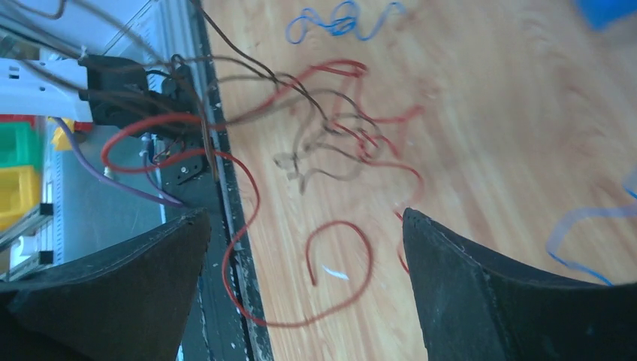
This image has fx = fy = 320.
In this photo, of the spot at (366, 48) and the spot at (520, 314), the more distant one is the spot at (366, 48).
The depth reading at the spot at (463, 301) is 85 mm.
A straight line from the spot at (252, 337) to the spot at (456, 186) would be 305 mm long.
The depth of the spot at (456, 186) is 303 mm.
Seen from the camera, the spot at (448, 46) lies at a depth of 326 mm.
